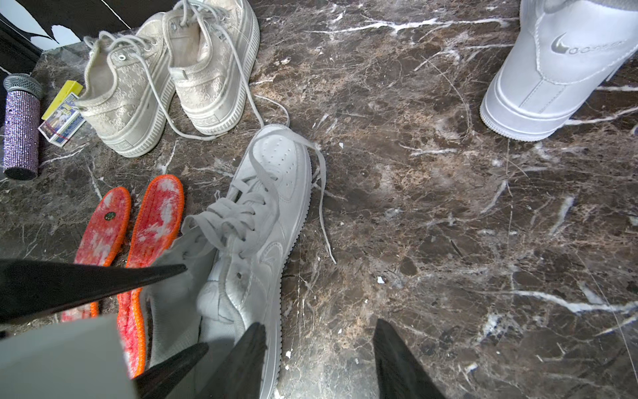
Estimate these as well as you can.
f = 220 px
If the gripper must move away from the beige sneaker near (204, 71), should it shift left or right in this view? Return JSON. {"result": "right"}
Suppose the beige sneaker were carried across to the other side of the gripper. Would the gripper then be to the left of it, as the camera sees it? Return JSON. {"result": "yes"}
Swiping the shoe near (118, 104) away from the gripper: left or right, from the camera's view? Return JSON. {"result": "left"}
